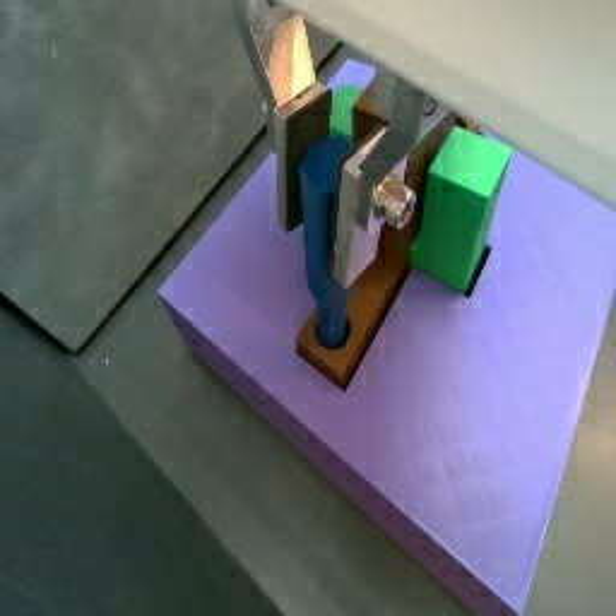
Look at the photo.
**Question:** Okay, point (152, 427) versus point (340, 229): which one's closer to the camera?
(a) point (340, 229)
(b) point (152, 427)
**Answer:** a

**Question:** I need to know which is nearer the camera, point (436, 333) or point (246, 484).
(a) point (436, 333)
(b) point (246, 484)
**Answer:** a

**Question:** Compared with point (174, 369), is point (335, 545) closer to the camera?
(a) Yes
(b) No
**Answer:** a

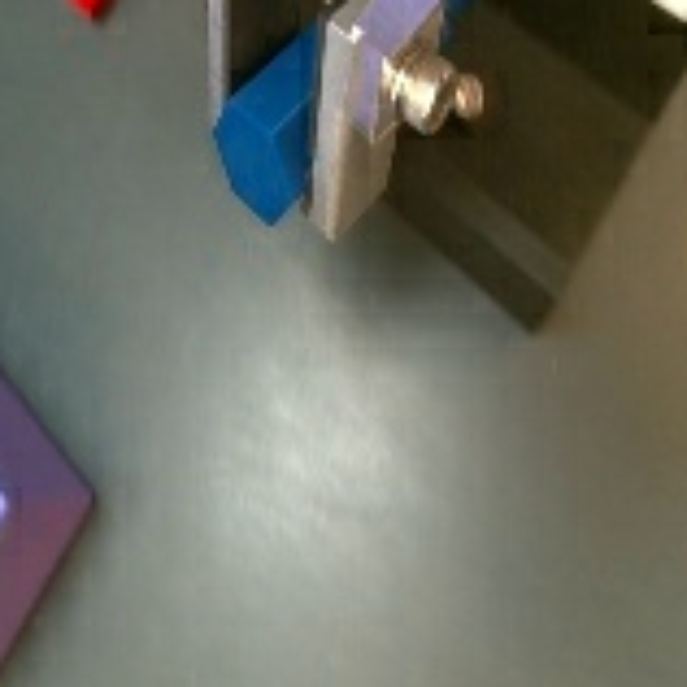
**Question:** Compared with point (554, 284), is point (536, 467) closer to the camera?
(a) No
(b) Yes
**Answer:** a

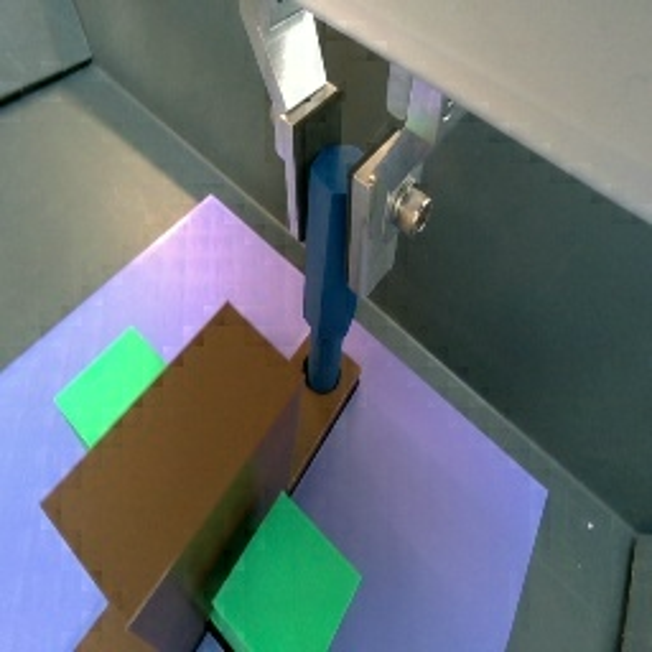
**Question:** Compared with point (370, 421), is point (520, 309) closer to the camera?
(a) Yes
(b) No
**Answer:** b

